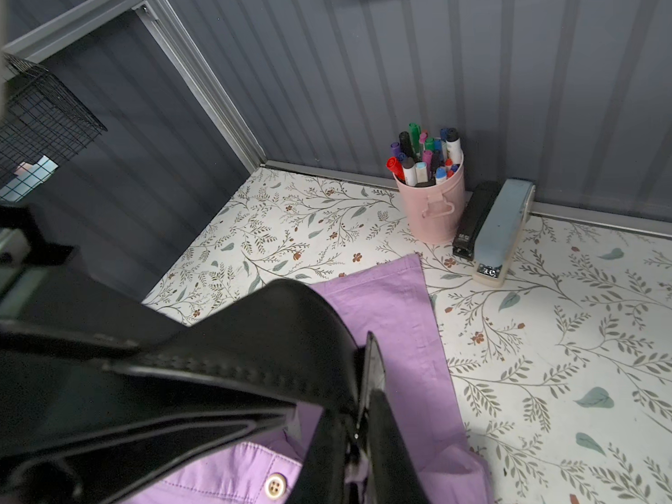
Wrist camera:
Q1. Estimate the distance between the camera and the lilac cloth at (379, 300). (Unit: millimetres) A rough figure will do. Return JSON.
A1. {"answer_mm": 425}

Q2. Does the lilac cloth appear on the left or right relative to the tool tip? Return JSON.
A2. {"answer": "right"}

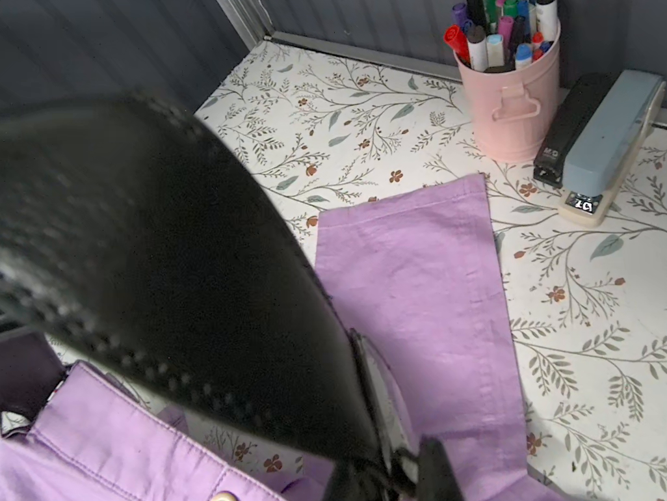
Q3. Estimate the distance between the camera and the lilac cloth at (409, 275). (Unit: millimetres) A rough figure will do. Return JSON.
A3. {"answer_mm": 424}

